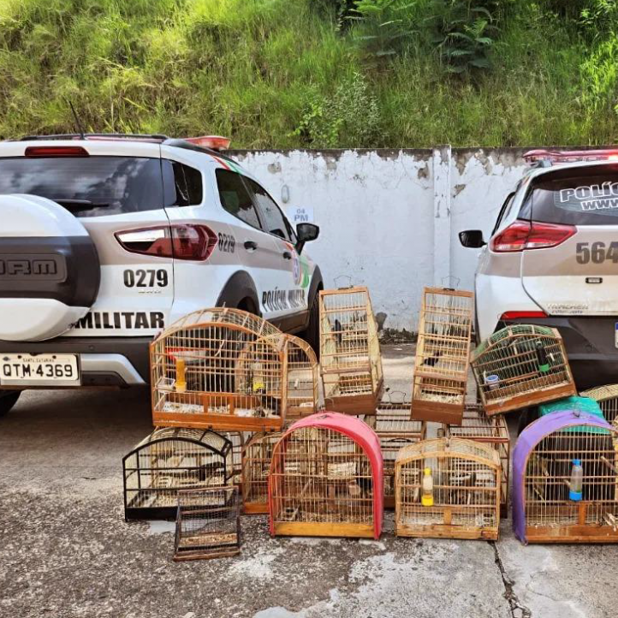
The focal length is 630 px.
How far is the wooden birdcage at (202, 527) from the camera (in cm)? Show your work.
Edge pixels: (207, 487), (207, 559)
Physical size: about 31.7 cm
Size in pixels = 559 - 487 = 72 px
Depth = focal length * physical size / size in pixels = 630 * 31.7 / 72 = 277.4 cm
